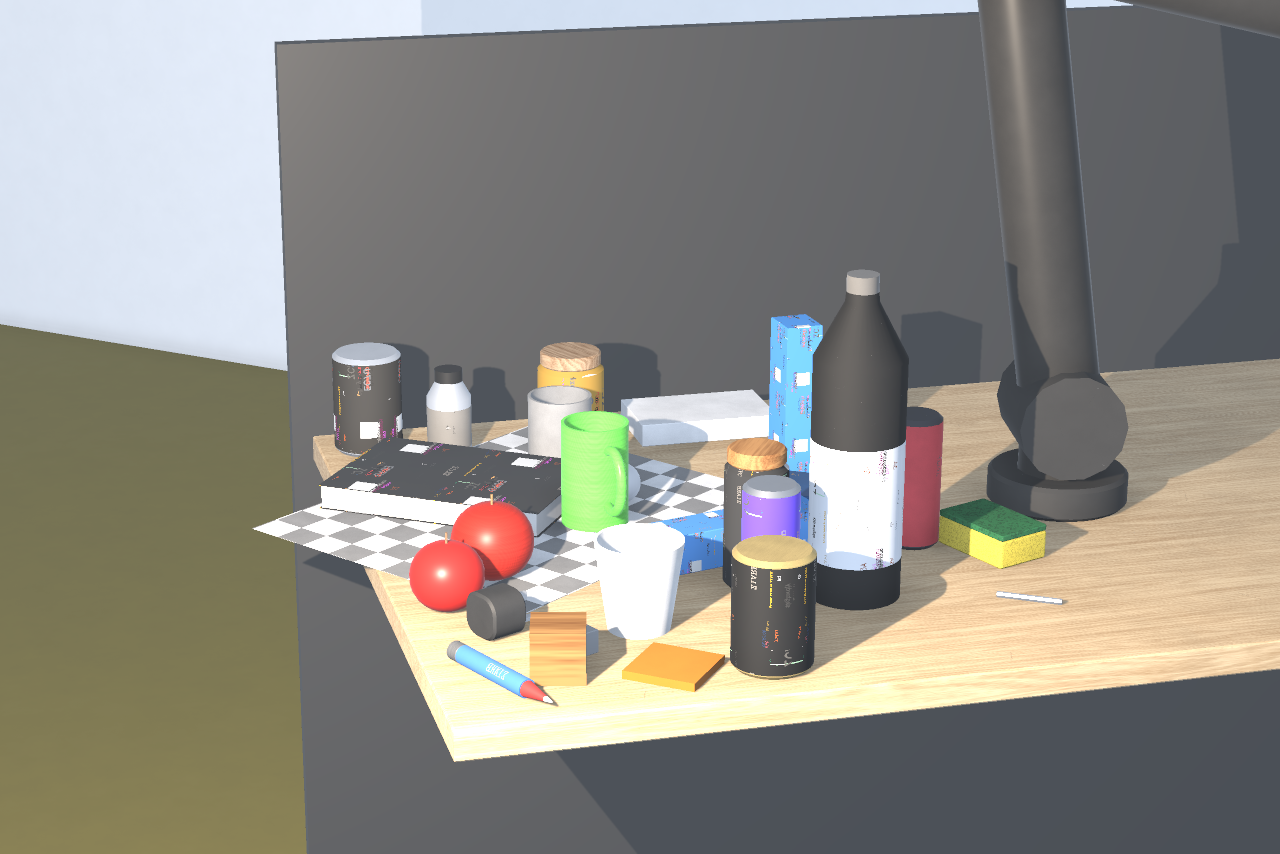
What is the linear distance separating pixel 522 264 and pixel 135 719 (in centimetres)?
136.3

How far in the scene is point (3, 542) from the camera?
15.571 feet

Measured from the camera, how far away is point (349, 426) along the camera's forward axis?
111.17 inches

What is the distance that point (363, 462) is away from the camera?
8.991ft

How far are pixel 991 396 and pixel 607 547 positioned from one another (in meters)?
0.805

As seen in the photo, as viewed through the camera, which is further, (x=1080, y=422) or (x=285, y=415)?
(x=285, y=415)

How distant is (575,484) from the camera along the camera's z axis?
8.567 ft

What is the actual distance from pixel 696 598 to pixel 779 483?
0.529ft

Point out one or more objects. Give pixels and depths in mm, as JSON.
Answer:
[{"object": "sponge", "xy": [992, 533], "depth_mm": 2529}, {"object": "cup", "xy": [639, 577], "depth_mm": 2336}]

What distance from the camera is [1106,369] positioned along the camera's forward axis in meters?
3.255

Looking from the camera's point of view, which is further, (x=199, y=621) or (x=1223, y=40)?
(x=199, y=621)

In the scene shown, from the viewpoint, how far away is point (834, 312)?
123.37 inches

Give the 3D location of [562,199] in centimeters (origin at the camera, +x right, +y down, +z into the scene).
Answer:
(-8.9, -26.0, 300.0)

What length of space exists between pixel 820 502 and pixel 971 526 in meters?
0.209

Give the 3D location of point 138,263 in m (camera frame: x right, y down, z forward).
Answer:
(-1.118, -0.365, 5.844)

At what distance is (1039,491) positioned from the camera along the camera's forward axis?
264.9cm

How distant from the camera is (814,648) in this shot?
7.558ft

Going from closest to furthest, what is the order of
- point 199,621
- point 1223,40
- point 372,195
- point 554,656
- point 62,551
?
point 554,656 → point 372,195 → point 1223,40 → point 199,621 → point 62,551
